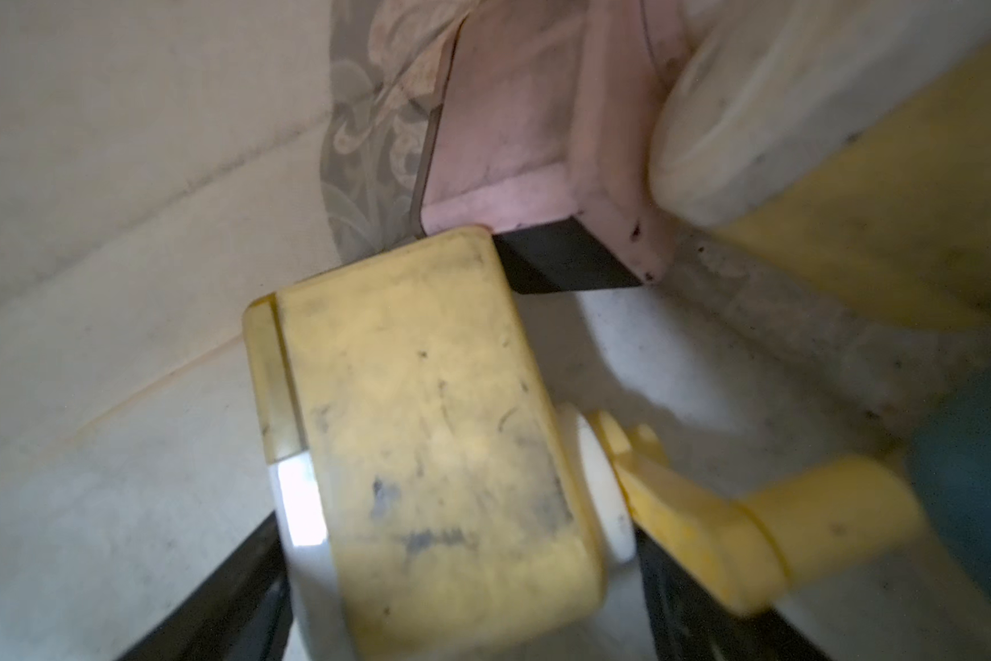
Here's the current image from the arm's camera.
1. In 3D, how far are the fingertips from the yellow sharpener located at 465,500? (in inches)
Roughly 1.0 in.
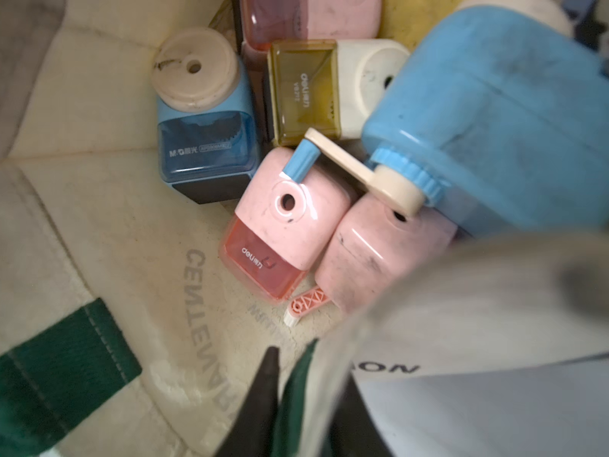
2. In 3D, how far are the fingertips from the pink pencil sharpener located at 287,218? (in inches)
Roughly 2.3 in.
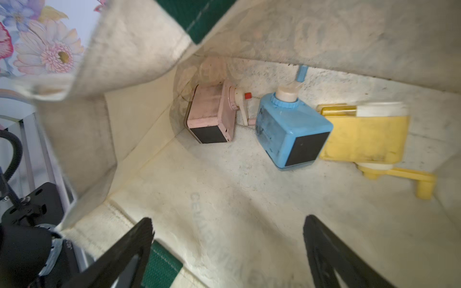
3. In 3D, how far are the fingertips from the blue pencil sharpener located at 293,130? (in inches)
Roughly 4.3 in.
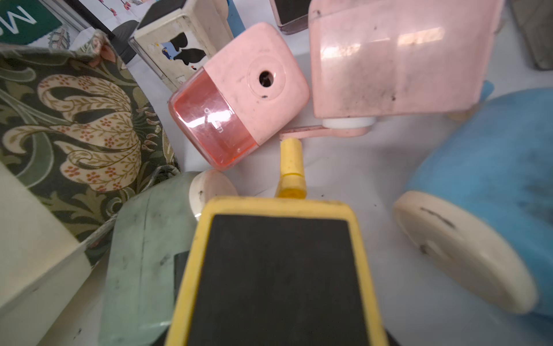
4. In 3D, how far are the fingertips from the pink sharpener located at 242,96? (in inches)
Roughly 3.5 in.
